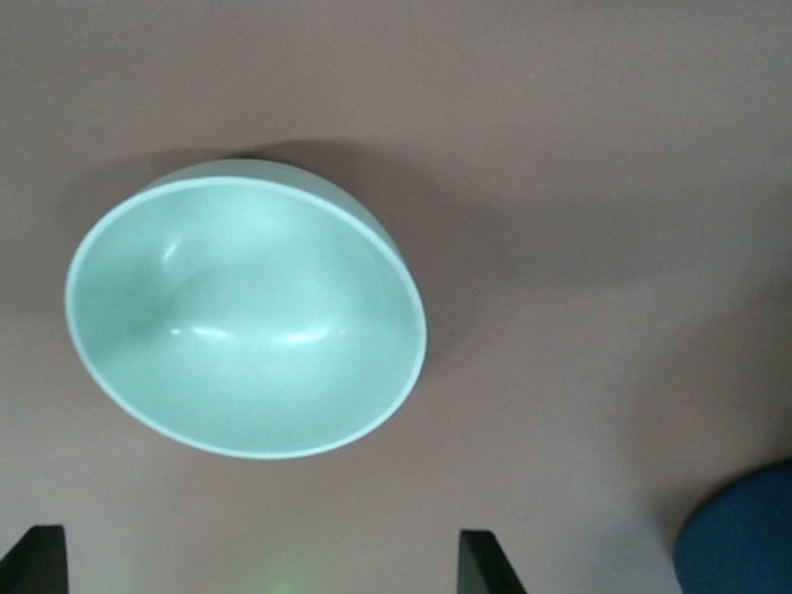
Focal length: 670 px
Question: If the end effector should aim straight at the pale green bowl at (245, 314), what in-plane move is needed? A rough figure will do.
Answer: Left 2 cm / up 4 cm.

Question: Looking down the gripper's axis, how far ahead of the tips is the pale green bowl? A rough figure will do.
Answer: 14 cm.

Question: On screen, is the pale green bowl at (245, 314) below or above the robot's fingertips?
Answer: Above.

